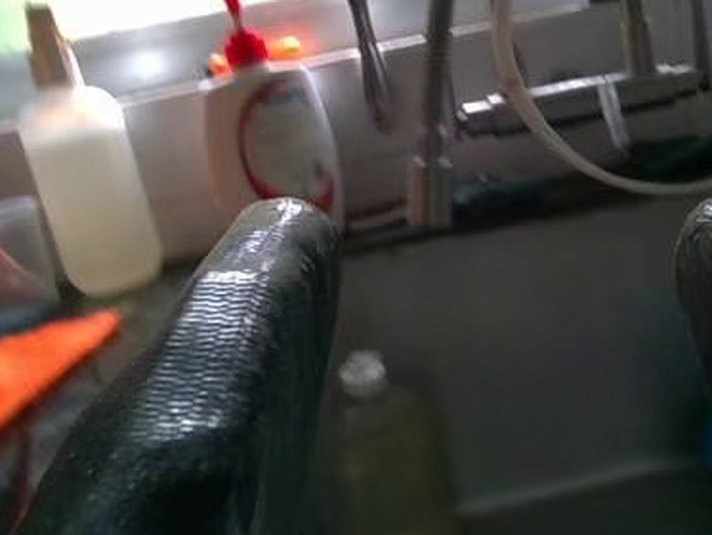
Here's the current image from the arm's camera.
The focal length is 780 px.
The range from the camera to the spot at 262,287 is 8 cm.
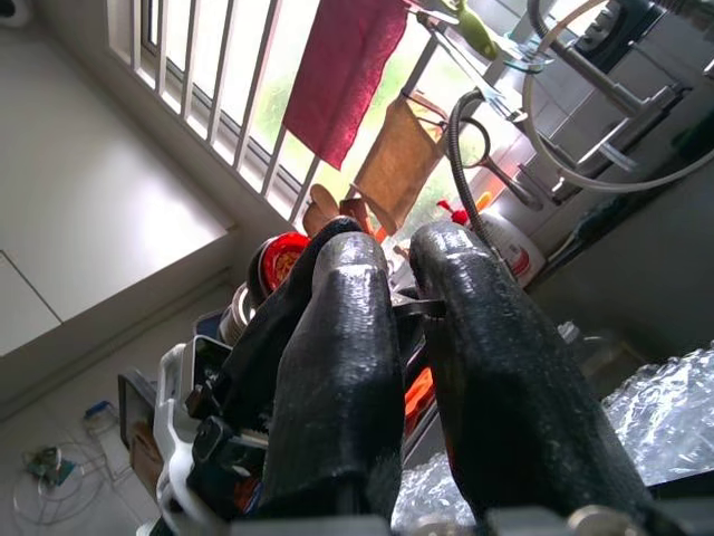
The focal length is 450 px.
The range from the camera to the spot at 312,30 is 75 cm.
